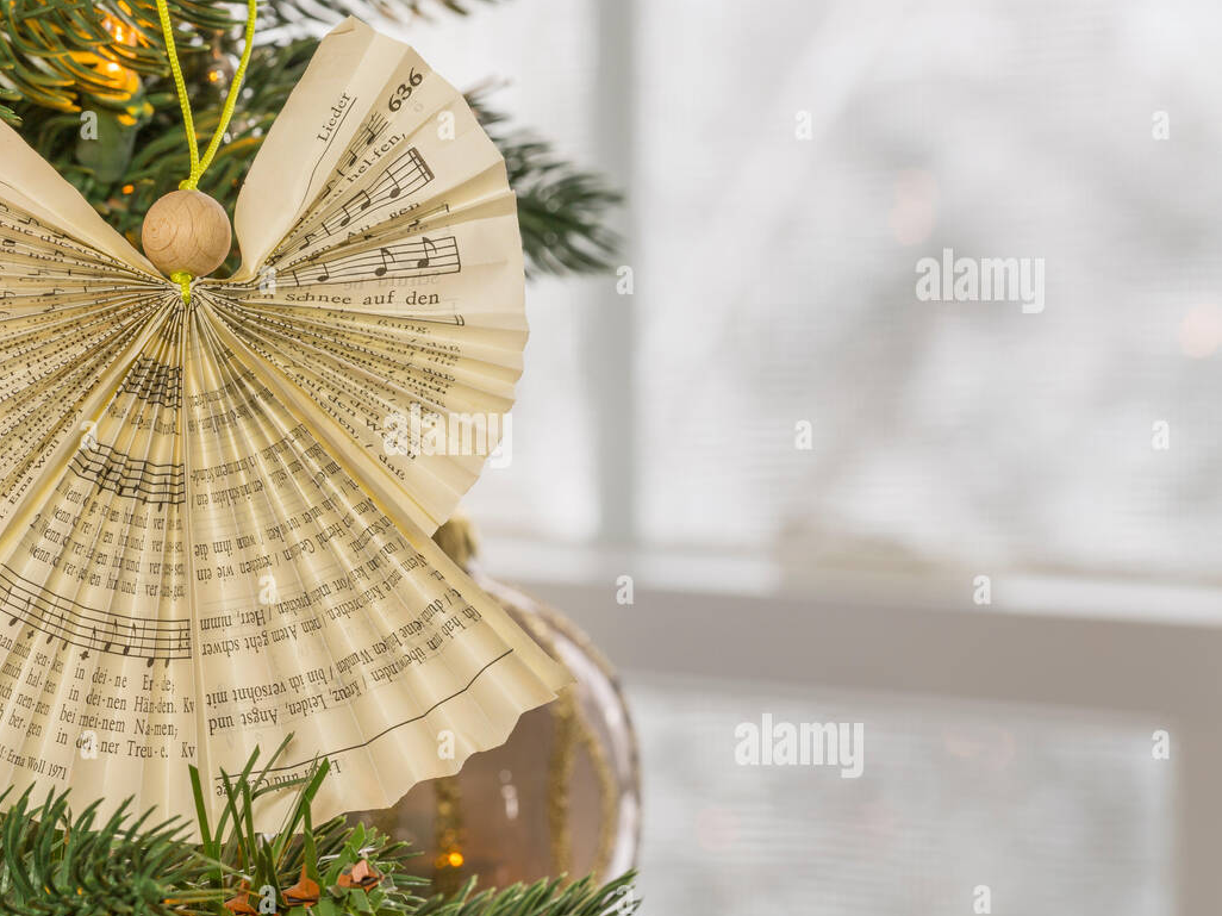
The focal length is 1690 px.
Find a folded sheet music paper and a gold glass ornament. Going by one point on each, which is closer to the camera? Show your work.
Folded sheet music paper: pixel (198, 447), depth: about 24.8 cm
Gold glass ornament: pixel (534, 771), depth: about 33.7 cm
Compare the depths: 24.8 < 33.7
Answer: folded sheet music paper
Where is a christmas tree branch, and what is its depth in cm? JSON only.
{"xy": [131, 870], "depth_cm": 22.6}
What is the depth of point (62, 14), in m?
0.263
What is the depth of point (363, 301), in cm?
24.4
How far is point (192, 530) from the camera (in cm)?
24.8
